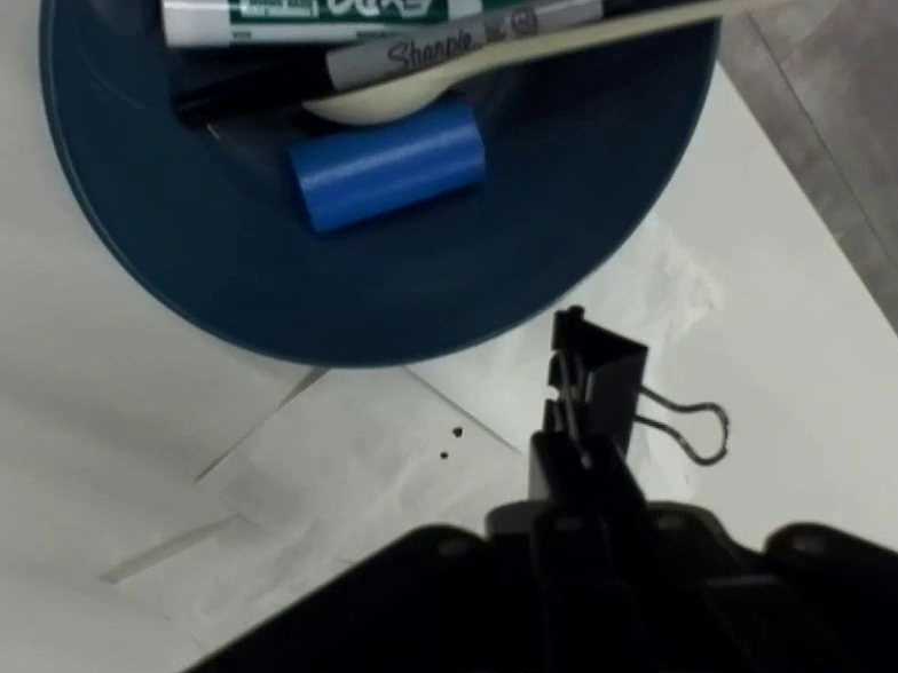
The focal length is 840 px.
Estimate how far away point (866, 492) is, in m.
0.558
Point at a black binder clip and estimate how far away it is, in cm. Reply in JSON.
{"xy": [619, 380], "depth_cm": 16.3}
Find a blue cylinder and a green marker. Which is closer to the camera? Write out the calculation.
Blue cylinder: at (387, 169), depth ≈ 27.1 cm
Green marker: at (328, 10), depth ≈ 24.0 cm
Compare the depths: 24.0 < 27.1
Closer to the camera: green marker
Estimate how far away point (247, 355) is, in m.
0.340
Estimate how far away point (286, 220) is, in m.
0.286
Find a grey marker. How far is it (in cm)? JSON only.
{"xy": [489, 30], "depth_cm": 24.2}
